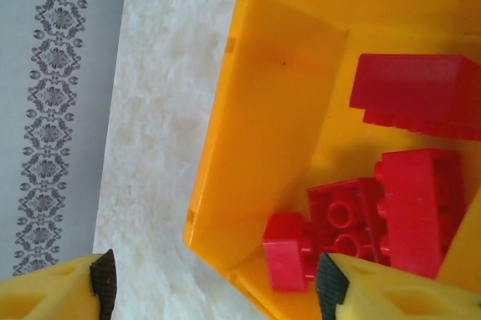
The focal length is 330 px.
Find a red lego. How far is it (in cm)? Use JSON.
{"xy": [422, 93], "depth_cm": 10.1}
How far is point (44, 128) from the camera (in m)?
0.521
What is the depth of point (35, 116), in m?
0.510
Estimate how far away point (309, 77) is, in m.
0.181
